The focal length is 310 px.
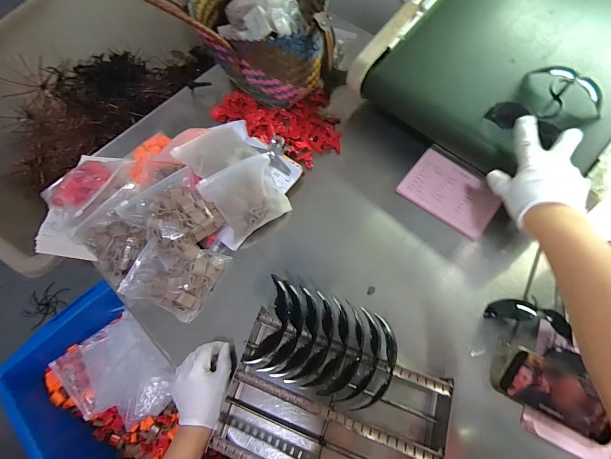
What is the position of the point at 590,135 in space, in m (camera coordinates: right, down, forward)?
(0.462, -0.152, 0.507)

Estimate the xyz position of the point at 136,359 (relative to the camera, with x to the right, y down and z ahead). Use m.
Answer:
(-0.365, 0.282, 0.678)

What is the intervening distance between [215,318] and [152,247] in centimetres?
17.1

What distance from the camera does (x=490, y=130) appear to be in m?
0.54

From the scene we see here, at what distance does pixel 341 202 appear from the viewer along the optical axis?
64.1cm

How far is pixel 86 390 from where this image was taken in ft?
2.24

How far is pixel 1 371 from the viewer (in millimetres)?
603

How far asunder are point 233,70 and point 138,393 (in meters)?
0.69

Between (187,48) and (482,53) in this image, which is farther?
(187,48)

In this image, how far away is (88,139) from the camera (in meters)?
1.13

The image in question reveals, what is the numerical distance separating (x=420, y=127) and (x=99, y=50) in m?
1.23

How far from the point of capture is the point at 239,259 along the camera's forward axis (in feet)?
2.00

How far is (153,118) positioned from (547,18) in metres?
0.85

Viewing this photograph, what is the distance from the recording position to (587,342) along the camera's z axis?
286mm

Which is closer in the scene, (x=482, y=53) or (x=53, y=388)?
(x=482, y=53)

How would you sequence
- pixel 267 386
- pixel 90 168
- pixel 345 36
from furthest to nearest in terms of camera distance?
pixel 345 36 > pixel 90 168 > pixel 267 386

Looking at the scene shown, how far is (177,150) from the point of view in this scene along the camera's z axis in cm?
59.8

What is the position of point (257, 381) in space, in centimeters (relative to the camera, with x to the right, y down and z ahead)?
(-7.1, 22.5, 46.5)

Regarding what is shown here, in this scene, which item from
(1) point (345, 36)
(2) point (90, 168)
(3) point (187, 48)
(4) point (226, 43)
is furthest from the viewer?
(3) point (187, 48)

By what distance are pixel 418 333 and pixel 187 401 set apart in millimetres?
507

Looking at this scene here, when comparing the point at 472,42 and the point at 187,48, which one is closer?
the point at 472,42

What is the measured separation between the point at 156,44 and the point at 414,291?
59.98 inches

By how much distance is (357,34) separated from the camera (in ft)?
2.60
